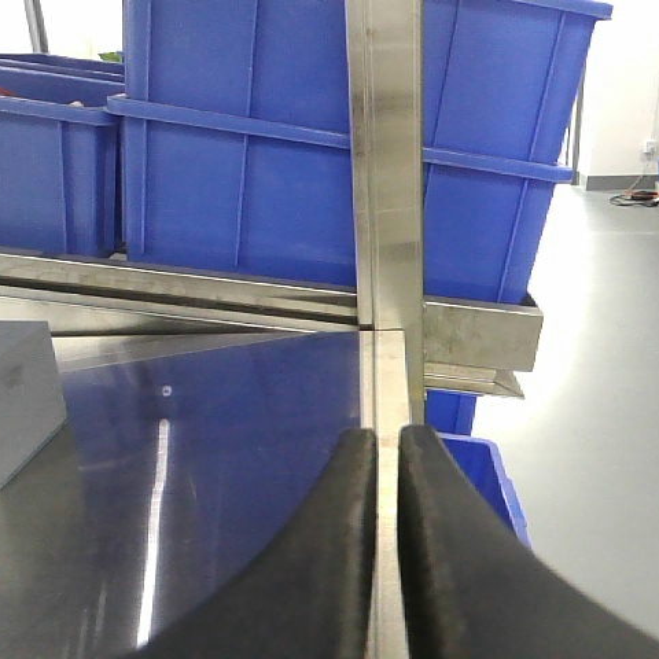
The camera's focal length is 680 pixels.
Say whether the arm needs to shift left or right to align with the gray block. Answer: left
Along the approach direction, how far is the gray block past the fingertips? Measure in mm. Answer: 287
